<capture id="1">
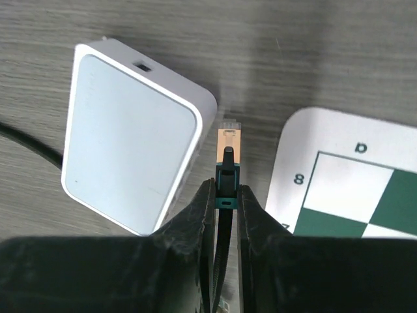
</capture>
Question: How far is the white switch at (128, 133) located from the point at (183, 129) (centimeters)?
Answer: 3.3 cm

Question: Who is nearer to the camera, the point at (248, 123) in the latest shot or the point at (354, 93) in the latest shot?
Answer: the point at (354, 93) in the latest shot

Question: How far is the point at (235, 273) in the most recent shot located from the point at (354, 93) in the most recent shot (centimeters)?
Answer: 15.1 cm

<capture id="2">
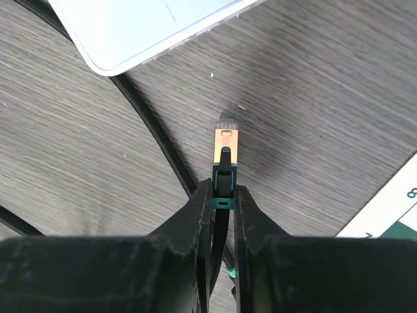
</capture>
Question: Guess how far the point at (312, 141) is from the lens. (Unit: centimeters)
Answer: 14.5 cm

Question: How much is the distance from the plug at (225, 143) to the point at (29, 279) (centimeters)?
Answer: 11.0 cm

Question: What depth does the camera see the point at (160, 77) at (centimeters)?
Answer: 14.7 cm

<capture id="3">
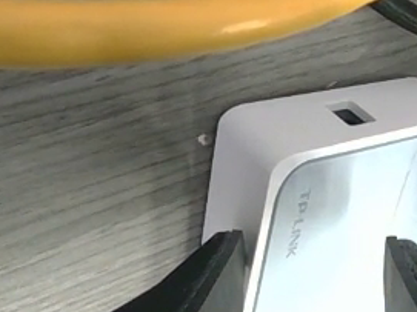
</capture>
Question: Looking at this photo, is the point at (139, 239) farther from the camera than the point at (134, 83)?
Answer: yes

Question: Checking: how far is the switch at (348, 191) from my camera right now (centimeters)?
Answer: 15.1 cm

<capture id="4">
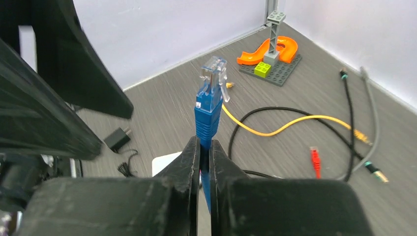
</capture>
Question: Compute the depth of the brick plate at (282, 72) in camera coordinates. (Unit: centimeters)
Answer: 55.9 cm

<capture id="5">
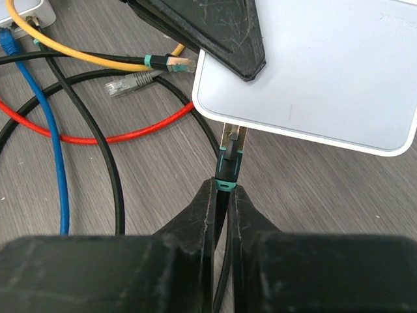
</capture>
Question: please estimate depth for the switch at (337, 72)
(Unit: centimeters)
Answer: 11.8 cm

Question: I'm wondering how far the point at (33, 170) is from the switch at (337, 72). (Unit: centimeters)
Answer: 25.5 cm

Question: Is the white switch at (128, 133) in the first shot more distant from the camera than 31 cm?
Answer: no

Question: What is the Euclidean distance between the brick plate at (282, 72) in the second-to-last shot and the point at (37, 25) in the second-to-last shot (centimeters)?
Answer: 51.8 cm

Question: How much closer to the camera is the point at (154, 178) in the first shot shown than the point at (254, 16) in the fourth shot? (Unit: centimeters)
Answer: 57.6 cm

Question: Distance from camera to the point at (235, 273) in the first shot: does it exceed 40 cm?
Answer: no

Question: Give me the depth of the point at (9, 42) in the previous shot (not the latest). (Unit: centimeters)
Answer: 14.5 cm

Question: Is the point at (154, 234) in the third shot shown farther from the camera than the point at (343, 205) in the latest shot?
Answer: no

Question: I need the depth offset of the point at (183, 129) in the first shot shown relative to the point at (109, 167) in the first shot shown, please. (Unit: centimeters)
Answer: -3.2 cm

